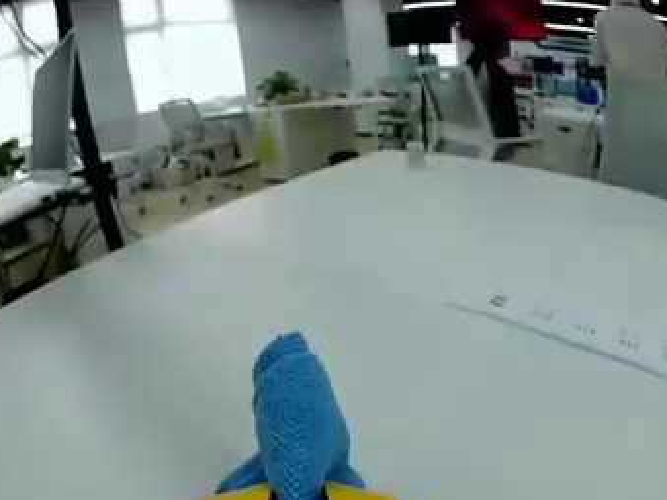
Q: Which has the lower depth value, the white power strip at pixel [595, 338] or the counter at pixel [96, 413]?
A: the counter
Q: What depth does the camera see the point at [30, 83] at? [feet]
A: approximately 10.7 feet
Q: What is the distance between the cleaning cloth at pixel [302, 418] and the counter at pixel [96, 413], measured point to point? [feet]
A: approximately 0.7 feet
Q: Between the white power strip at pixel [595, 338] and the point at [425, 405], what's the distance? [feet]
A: approximately 0.6 feet
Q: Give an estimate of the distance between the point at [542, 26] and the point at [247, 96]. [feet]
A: approximately 13.5 feet
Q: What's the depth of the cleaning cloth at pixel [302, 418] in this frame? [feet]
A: approximately 0.4 feet
